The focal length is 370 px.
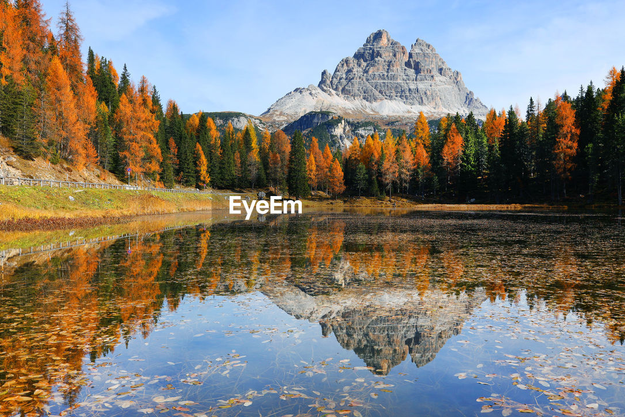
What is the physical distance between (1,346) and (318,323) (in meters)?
7.12

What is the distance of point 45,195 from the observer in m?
40.1

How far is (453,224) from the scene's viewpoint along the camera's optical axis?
41.1 m

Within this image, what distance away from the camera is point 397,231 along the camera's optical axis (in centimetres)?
3385

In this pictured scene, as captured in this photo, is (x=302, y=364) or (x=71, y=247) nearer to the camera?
(x=302, y=364)

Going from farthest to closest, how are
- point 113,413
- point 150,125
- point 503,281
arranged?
point 150,125
point 503,281
point 113,413

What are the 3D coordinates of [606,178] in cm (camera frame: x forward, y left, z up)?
(6868, -5514, 562)

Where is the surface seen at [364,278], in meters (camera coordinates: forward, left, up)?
(15.29, -2.14, -2.86)

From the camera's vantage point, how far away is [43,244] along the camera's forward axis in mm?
24290

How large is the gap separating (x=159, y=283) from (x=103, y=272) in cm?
358

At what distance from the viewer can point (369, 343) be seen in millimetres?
8605

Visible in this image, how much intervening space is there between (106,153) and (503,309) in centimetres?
7730

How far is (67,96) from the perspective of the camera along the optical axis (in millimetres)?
60772

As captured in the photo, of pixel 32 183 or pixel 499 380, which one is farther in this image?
pixel 32 183

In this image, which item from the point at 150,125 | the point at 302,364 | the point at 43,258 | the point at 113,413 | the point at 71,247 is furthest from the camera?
the point at 150,125

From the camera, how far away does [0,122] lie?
52650mm

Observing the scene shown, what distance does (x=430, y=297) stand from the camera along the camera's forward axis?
40.1 feet

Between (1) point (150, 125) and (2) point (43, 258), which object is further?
(1) point (150, 125)

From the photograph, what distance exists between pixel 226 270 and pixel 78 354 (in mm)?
9045

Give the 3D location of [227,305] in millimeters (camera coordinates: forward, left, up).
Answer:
(11952, 2674, -3055)

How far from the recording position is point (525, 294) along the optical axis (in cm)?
1252

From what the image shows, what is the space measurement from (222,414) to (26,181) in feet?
161

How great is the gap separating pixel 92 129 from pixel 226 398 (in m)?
78.1
